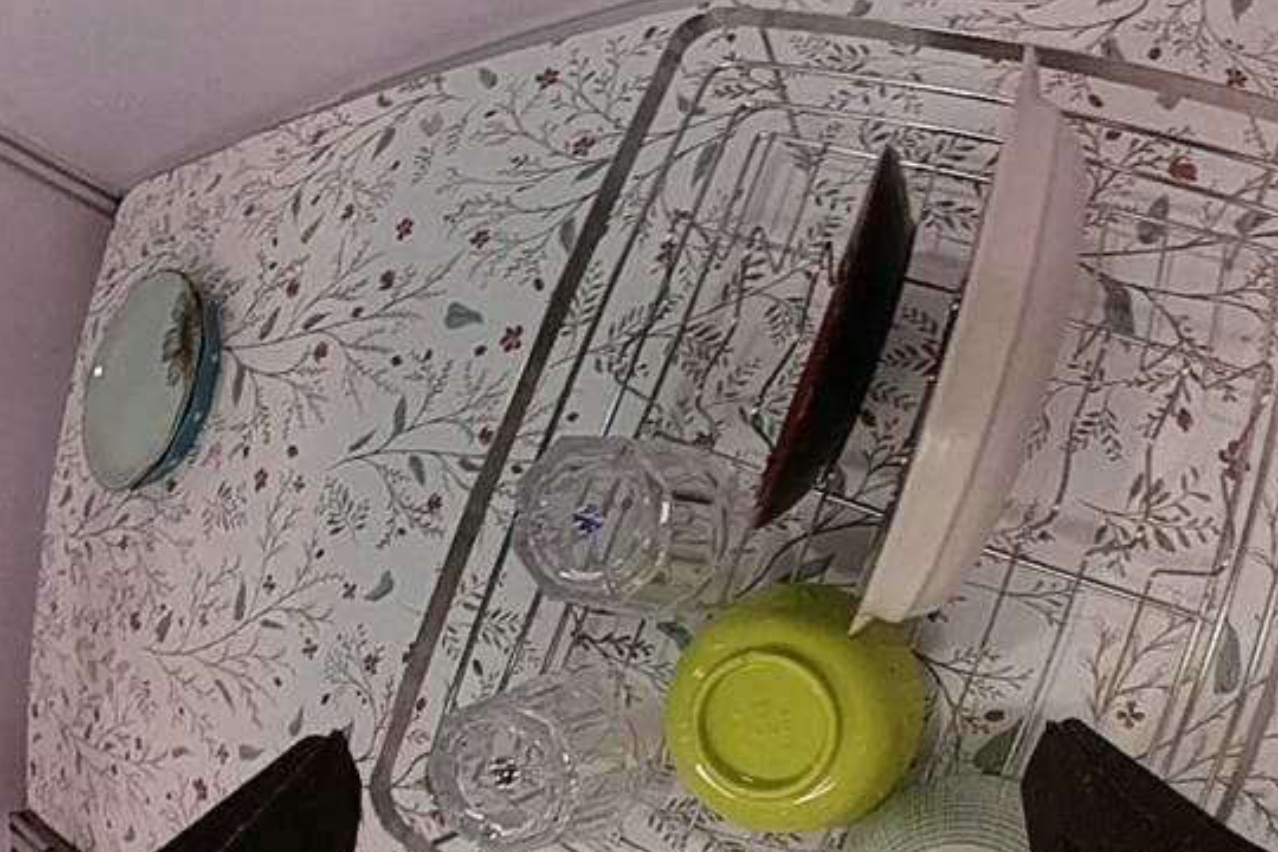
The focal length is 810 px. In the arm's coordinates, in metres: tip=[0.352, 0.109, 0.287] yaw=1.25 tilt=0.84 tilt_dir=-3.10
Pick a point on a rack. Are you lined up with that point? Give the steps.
Rack: at (1132, 599)
Spot straight below the gripper: (904, 677)
Offset right in the image: about 0.102 m
Offset up in the image: about 0.021 m
Image right, in the arm's axes = (cos(yaw), sin(yaw)) = (cos(1.25), sin(1.25)) = (0.315, 0.949)
Image up, in the arm's axes = (-sin(yaw), cos(yaw)) = (-0.949, 0.315)
Move = offset right * image right + offset up * image up = 0.102 * (0.315, 0.949) + 0.021 * (-0.949, 0.315) = (0.012, 0.103) m
New position = tip + move = (0.352, 0.109) + (0.012, 0.103) = (0.364, 0.212) m
Distance to move = sqrt(0.012^2 + 0.103^2) = 0.104 m
Lined up (within 0.02 m)? 0.104 >= 0.02, so no
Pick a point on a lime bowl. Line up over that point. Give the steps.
Lime bowl: at (796, 718)
Spot straight below the gripper: (904, 677)
Offset right in the image: about -0.038 m
Offset up in the image: about -0.013 m
Image right, in the arm's axes = (cos(yaw), sin(yaw)) = (cos(1.25), sin(1.25)) = (0.315, 0.949)
Image up, in the arm's axes = (-sin(yaw), cos(yaw)) = (-0.949, 0.315)
Move = offset right * image right + offset up * image up = -0.038 * (0.315, 0.949) + (-0.013) * (-0.949, 0.315) = (0.000, -0.040) m
New position = tip + move = (0.352, 0.109) + (0.000, -0.040) = (0.352, 0.069) m
Distance to move = sqrt(0.000^2 + (-0.040)^2) = 0.040 m
Lined up to begin with (within 0.02 m)? 0.040 >= 0.02, so no
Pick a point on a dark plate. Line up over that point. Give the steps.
Dark plate: at (874, 268)
Spot straight below the gripper: (904, 677)
Offset right in the image: about 0.014 m (measured parallel to the ground, though from here the point appears left of the landing spot)
Offset up in the image: about 0.130 m
Image right, in the arm's axes = (cos(yaw), sin(yaw)) = (cos(1.25), sin(1.25)) = (0.315, 0.949)
Image up, in the arm's axes = (-sin(yaw), cos(yaw)) = (-0.949, 0.315)
Move = offset right * image right + offset up * image up = 0.014 * (0.315, 0.949) + 0.130 * (-0.949, 0.315) = (-0.119, 0.054) m
New position = tip + move = (0.352, 0.109) + (-0.119, 0.054) = (0.233, 0.163) m
Distance to move = sqrt((-0.119)^2 + 0.054^2) = 0.131 m
Lined up to begin with (within 0.02 m)? 0.131 >= 0.02, so no
